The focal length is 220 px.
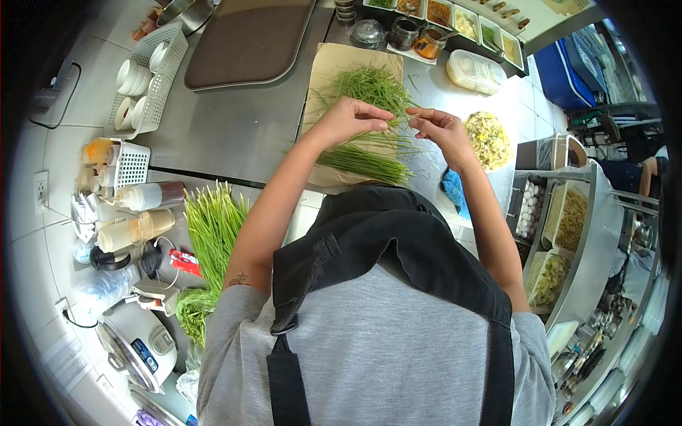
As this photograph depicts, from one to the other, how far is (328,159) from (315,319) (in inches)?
14.10

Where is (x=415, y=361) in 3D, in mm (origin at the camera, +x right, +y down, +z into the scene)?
(56, 107, 137)

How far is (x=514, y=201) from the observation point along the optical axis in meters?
0.908

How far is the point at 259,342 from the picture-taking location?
6.28 inches

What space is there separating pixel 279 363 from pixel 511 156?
595mm

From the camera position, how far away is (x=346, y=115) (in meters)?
0.300

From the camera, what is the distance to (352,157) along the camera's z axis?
0.442m

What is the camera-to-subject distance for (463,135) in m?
0.282

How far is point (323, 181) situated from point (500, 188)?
440 millimetres

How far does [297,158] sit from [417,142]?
0.936ft

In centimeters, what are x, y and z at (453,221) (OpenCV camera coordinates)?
(26.3, -0.2, 47.0)

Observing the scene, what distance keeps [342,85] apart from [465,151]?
29.8cm

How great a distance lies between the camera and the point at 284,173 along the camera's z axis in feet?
0.996

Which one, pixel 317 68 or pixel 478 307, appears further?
pixel 317 68

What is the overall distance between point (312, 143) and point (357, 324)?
0.248 m

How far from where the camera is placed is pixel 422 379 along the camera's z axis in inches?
4.89

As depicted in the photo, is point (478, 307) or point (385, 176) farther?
point (385, 176)

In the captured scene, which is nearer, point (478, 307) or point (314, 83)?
point (478, 307)

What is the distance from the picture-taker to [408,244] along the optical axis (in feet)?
0.733

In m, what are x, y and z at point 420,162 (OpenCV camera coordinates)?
(0.173, -0.133, 0.449)

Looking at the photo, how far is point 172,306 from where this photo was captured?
1.601ft
